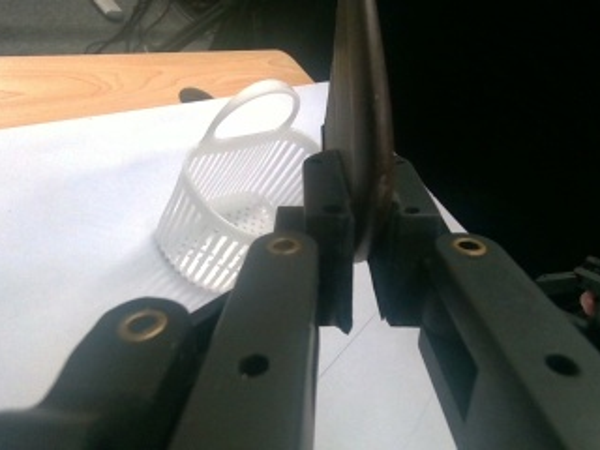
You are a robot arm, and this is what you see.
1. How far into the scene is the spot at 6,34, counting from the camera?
It's roughly 1249 mm from the lens.
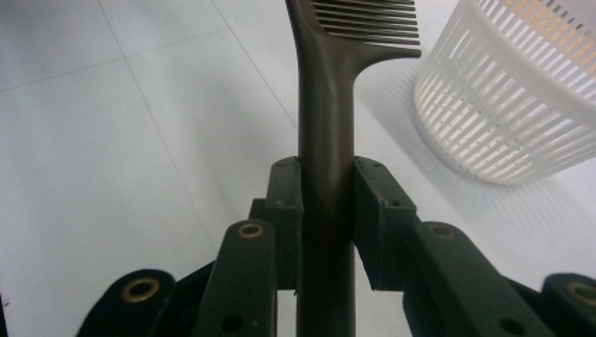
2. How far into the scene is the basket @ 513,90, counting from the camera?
It's roughly 169 mm from the lens.
